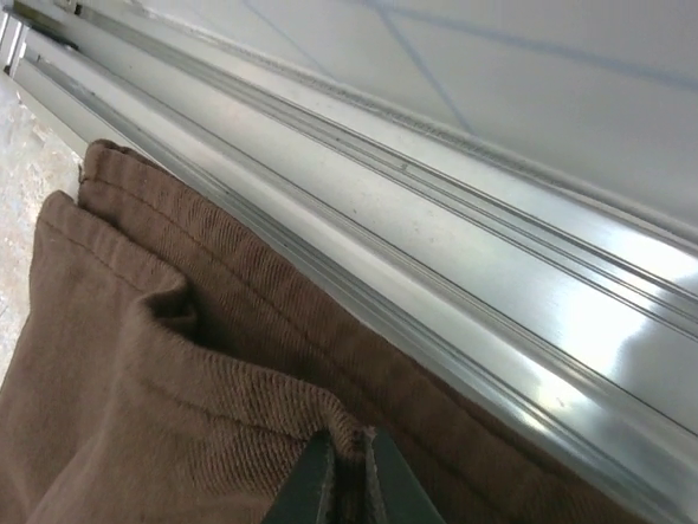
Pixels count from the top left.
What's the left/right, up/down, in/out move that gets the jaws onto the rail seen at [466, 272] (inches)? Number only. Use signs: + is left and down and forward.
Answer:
-1.4, -0.5, 2.4
